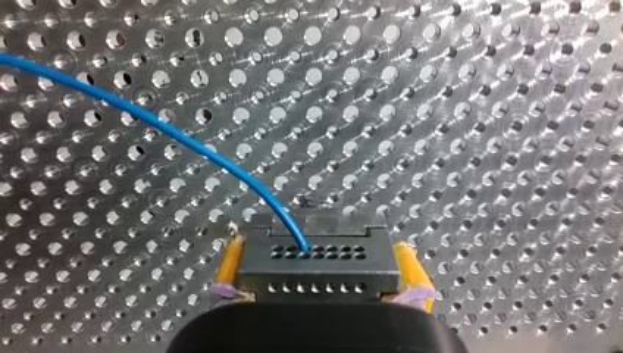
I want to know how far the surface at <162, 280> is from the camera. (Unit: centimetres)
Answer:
28.0 centimetres
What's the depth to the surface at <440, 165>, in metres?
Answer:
0.253 metres
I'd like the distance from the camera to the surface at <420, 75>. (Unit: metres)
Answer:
0.233 metres
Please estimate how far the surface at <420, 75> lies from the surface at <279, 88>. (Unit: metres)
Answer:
0.075 metres
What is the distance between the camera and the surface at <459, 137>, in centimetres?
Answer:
24.6 centimetres
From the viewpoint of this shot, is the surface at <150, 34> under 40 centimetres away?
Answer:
yes
